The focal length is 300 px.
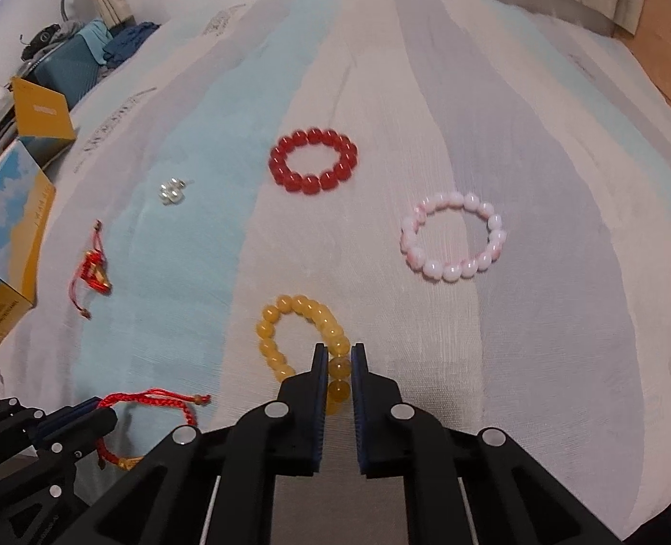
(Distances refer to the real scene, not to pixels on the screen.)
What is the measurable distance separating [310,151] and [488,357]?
0.205 m

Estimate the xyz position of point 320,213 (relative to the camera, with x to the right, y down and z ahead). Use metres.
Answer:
(-0.010, -0.040, 0.202)

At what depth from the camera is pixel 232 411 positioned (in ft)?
0.477

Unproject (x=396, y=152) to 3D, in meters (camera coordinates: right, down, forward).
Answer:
(0.050, -0.100, 0.228)

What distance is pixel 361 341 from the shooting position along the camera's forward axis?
15.8cm

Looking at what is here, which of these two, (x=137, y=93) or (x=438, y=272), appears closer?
(x=438, y=272)

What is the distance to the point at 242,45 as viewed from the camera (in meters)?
0.470

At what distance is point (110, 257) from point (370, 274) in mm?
223

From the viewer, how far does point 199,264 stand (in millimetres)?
193

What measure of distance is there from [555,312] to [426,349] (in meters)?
0.094

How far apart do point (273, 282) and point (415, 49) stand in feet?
1.516

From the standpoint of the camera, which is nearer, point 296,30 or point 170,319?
point 170,319

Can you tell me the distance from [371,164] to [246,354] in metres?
0.166

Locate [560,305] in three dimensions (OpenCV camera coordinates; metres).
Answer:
(0.149, 0.021, 0.154)

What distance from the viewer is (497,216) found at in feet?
0.590

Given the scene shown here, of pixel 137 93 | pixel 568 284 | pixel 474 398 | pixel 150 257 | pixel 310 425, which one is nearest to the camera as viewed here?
pixel 310 425

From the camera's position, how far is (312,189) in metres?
0.211

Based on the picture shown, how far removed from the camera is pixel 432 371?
0.147 meters

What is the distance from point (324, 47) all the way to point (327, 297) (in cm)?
46.0

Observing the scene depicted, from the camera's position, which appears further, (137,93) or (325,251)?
(137,93)

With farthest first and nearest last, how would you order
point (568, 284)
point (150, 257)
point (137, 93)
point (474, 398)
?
point (137, 93) > point (150, 257) > point (568, 284) > point (474, 398)

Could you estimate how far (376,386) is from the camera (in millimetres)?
89

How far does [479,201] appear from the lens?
19.0 cm
